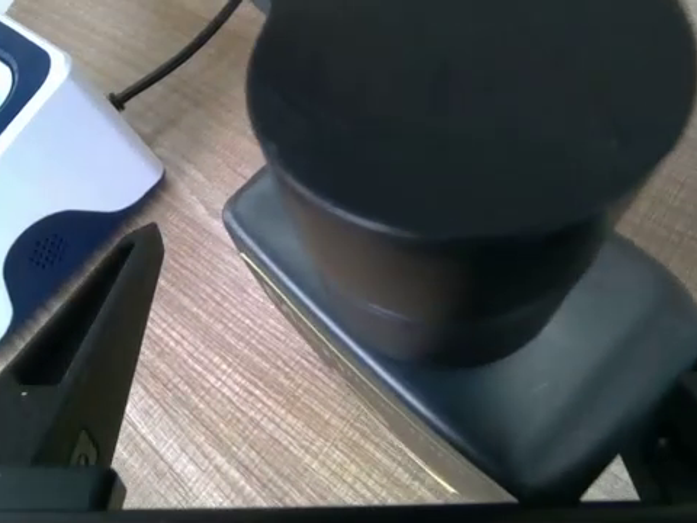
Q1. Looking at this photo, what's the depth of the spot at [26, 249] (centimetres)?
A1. Estimated at 15.6cm.

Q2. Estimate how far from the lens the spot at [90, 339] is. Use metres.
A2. About 0.078m.

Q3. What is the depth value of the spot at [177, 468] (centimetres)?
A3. Maybe 14.7cm.

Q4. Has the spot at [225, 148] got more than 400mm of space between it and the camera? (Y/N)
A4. N

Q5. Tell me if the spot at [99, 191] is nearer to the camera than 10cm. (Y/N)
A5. N

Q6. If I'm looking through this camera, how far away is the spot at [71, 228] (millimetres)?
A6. Looks like 167mm.

